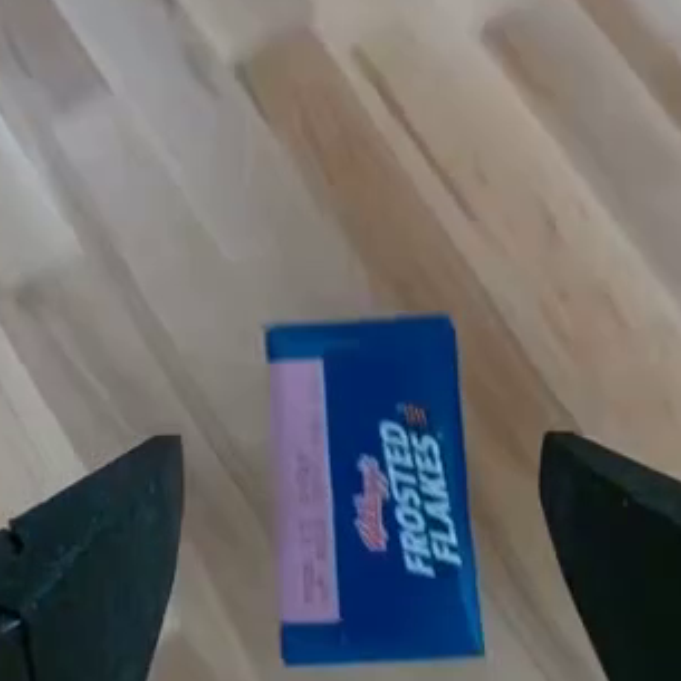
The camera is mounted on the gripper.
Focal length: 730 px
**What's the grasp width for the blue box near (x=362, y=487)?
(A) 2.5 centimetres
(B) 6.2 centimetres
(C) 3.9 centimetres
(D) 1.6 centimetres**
(C)

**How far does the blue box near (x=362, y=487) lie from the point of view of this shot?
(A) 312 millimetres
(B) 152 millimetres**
(B)

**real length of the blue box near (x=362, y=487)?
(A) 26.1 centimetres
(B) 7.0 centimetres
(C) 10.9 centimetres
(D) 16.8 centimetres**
(B)

